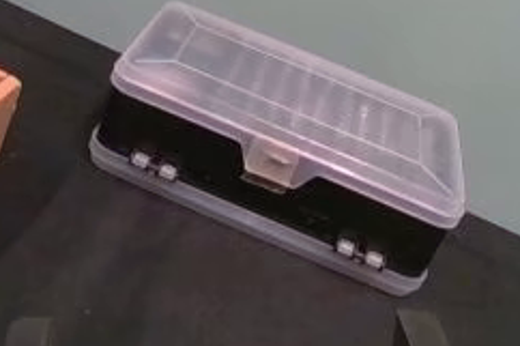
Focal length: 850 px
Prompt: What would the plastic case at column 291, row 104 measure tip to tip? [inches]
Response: approx. 6 in

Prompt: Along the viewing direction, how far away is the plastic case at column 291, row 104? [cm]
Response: approx. 37 cm

